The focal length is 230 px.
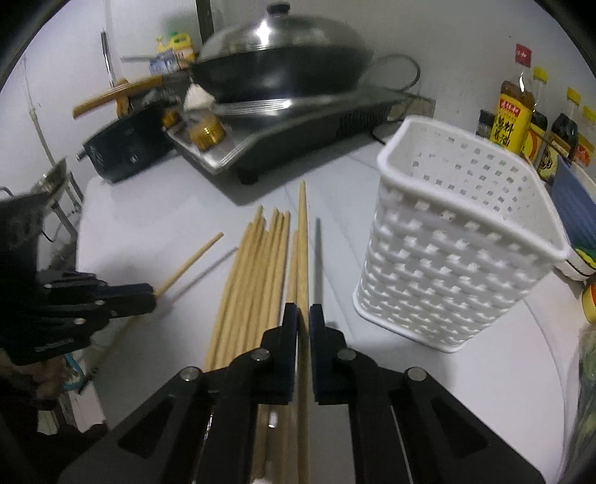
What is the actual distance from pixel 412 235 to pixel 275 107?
0.873 ft

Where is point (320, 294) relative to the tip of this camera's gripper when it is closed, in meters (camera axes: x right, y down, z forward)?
(0.014, -0.001, 0.048)

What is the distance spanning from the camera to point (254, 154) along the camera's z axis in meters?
0.233

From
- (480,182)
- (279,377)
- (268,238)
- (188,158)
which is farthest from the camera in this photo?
(188,158)

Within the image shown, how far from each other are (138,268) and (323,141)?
1.012 feet

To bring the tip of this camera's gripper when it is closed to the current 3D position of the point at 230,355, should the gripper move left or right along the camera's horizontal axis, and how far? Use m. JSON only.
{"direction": "left", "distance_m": 0.051}

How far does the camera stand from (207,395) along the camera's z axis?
0.207ft

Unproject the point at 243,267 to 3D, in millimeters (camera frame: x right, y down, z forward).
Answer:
(-50, 15, 193)

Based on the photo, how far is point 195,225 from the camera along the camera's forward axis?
0.245 m

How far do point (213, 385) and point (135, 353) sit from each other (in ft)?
0.477

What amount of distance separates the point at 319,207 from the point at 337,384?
200 millimetres

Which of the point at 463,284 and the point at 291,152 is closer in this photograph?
the point at 463,284

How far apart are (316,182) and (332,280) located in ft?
0.473

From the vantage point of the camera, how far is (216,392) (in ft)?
0.209

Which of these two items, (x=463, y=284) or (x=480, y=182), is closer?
(x=463, y=284)

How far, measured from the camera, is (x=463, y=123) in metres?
0.347

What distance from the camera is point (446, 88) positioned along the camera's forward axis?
12.76 inches

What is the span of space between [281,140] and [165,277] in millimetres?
195

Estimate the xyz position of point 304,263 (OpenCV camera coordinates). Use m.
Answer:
(0.002, 0.009, 0.151)

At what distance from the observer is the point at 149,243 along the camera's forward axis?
0.233 metres

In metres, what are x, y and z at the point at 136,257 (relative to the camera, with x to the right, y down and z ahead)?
(-0.196, 0.010, 0.219)

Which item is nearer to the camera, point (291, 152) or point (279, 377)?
point (279, 377)

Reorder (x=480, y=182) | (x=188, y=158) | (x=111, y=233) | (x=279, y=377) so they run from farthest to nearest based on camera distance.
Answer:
(x=188, y=158) > (x=111, y=233) > (x=480, y=182) > (x=279, y=377)

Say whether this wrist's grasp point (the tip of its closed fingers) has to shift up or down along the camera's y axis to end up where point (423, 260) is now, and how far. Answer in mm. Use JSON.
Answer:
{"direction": "up", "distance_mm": 31}

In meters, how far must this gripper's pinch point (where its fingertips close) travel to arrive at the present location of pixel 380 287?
0.047

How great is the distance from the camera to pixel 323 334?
9.3 cm

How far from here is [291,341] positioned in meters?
0.088
